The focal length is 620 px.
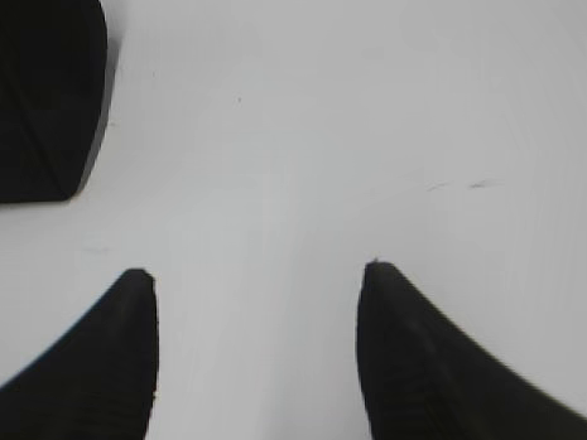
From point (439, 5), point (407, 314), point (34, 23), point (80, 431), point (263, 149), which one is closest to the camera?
point (80, 431)

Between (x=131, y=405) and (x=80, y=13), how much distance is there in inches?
13.66

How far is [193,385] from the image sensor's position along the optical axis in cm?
32.7

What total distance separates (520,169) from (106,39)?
293 millimetres

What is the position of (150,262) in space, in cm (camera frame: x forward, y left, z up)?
(36.3, 8.4, -2.5)

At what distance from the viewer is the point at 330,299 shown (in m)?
0.35

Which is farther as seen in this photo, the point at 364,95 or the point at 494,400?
the point at 364,95

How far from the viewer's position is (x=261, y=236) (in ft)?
1.22

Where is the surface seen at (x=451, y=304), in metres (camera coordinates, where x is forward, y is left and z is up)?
(0.351, -0.087, -0.047)

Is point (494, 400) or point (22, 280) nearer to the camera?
point (494, 400)

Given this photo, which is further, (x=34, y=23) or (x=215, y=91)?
(x=215, y=91)

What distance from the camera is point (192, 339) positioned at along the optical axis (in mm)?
340

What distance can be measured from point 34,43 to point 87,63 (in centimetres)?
6.5

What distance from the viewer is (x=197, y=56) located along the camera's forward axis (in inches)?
17.63

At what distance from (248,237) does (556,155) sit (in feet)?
0.67

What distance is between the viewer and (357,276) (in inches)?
14.14

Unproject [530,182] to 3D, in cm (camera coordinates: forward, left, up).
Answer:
(39.2, -14.7, 2.4)

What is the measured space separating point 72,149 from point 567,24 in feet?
1.19

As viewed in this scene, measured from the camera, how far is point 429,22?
0.47 meters

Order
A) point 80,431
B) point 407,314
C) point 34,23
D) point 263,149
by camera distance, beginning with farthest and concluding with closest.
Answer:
point 263,149 > point 34,23 > point 407,314 > point 80,431

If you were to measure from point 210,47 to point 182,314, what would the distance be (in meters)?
0.21

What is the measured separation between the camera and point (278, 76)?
438mm

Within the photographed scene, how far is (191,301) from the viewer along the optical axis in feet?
1.15
